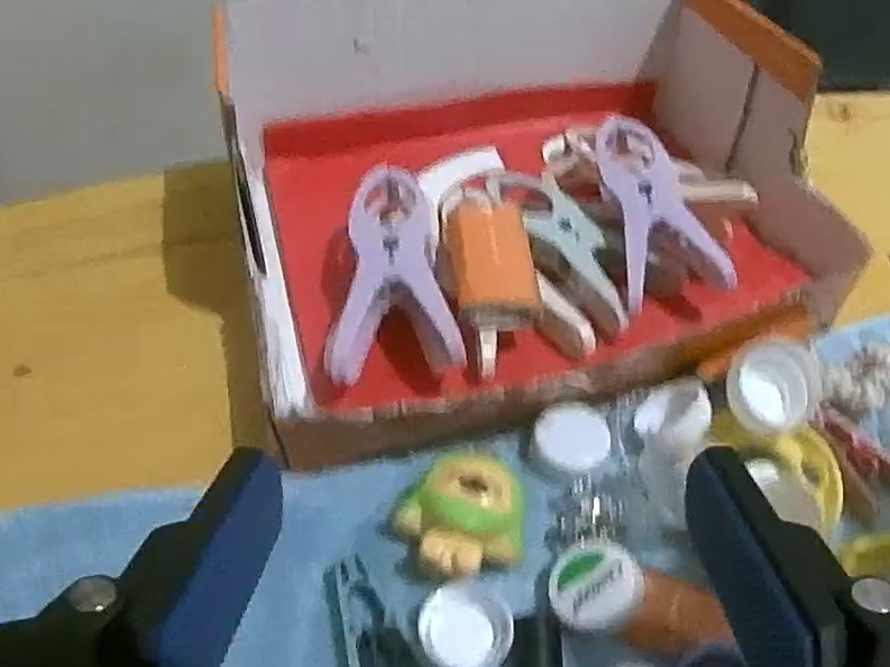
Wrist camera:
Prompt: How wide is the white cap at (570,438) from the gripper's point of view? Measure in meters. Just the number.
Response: 0.031

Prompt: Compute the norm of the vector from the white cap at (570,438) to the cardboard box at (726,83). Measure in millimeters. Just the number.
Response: 236

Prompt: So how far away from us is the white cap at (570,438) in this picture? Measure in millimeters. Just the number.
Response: 259

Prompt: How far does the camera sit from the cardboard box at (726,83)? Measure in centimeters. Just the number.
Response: 37.4

